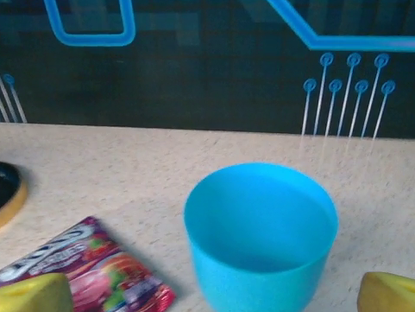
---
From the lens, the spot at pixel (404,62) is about 18 inches away.
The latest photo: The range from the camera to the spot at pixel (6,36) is 21 inches.
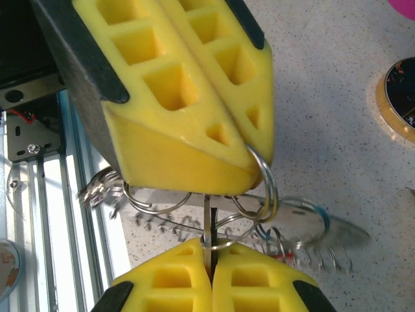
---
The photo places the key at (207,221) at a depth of 3 inches.
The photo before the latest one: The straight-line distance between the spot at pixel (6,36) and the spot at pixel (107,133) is 9 inches.
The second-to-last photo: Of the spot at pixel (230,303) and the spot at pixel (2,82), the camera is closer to the spot at pixel (230,303).
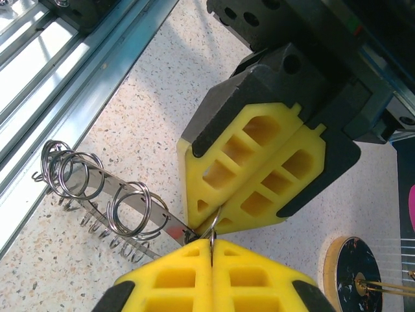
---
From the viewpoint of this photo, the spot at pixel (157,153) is 11 inches away.
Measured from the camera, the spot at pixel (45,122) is 9 inches away.
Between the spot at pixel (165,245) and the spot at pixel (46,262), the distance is 4 inches.
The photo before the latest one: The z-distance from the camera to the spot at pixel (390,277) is 12 inches.
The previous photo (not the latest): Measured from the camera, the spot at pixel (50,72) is 4 inches away.
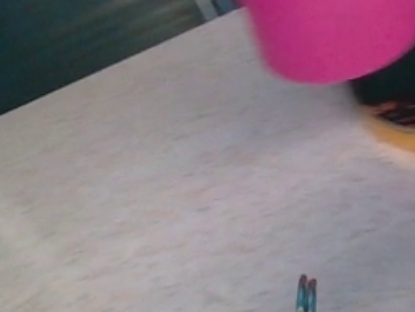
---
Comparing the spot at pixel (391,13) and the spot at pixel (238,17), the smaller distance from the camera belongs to the spot at pixel (391,13).
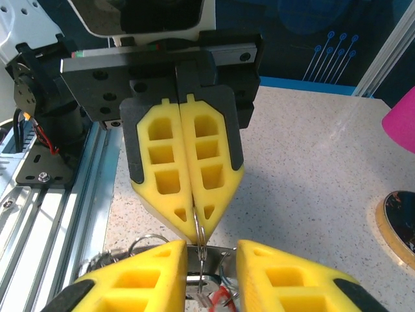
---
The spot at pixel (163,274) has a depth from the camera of 3 inches.
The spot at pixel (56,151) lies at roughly 14 inches from the camera.
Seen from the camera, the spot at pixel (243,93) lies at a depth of 6 inches.
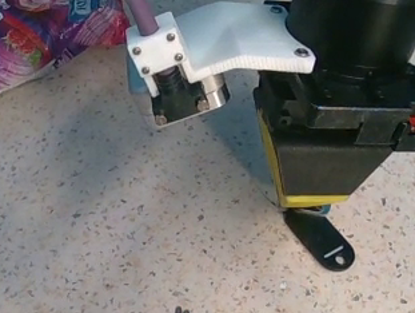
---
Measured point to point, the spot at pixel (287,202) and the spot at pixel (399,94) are 3 inches apart.
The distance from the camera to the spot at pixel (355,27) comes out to 8 inches.
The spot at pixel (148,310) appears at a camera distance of 11 inches.
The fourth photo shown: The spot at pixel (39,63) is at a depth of 26 inches.
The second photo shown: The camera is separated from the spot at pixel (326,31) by 18 inches.
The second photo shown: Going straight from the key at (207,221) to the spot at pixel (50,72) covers 3 inches.
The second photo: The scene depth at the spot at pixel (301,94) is 15 inches.
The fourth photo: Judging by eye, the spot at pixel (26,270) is 20 inches from the camera.
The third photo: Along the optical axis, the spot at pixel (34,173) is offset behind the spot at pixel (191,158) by 5 inches.
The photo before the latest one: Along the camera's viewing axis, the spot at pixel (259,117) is 22 inches out.
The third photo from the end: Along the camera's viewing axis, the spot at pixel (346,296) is 14 inches out.
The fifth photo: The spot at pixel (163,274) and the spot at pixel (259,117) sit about 20 inches from each other.
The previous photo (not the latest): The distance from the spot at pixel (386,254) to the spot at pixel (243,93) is 14 inches.
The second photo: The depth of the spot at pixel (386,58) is 17 inches.
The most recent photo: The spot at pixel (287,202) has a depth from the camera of 11 inches.
